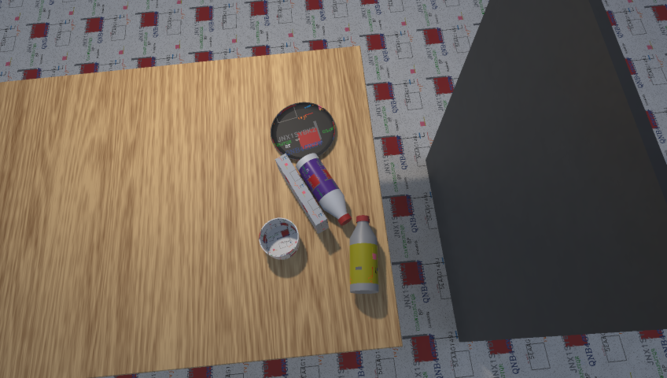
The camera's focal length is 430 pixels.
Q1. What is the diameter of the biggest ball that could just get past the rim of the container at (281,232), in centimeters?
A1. 8.4

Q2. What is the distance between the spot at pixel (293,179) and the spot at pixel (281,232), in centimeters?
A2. 13.1

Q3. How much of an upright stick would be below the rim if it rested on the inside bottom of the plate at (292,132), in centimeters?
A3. 0.9

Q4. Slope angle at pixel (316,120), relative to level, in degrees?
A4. 0

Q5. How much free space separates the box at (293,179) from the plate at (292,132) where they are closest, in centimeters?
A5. 1.3

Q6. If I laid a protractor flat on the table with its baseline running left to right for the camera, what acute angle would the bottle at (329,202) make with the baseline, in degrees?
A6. 58

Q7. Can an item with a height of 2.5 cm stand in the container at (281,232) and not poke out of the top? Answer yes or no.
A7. yes

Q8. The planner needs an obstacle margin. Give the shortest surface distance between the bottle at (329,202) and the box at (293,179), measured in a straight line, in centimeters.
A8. 0.8

